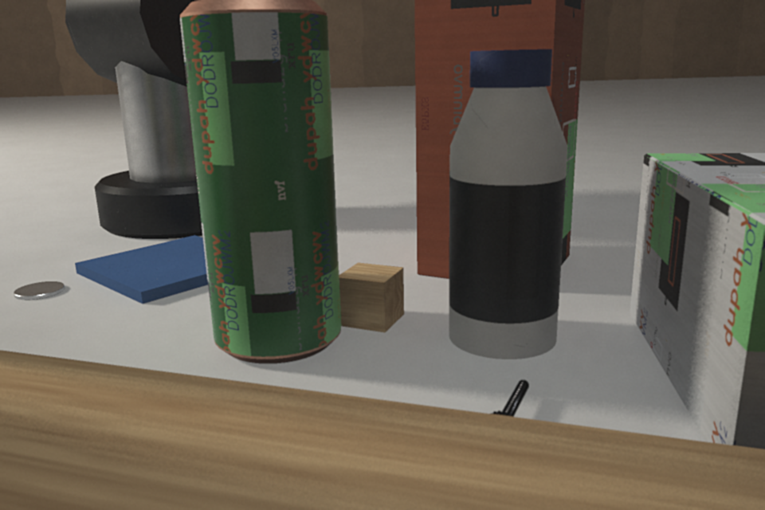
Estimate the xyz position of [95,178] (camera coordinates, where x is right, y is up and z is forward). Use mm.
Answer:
(-309, 83, 701)

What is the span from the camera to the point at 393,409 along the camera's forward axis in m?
0.186

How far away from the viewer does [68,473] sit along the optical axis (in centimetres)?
16.0

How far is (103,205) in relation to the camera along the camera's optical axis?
45.2cm

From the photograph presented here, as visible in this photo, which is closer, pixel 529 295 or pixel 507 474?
pixel 507 474

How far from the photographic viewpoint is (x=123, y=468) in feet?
0.530

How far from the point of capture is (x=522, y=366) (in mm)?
247

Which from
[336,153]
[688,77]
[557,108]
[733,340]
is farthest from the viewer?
[688,77]

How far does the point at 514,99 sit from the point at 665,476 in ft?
0.445

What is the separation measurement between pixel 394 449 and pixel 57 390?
11.0cm

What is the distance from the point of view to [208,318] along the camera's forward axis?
0.993 ft

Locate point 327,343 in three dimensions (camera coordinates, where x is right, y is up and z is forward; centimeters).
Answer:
(-2.2, -3.5, 26.1)

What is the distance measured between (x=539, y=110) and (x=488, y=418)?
115mm

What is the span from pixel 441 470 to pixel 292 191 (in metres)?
0.117

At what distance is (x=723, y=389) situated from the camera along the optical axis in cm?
18.3

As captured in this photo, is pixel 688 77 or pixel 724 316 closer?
pixel 724 316

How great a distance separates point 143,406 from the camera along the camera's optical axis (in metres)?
0.191
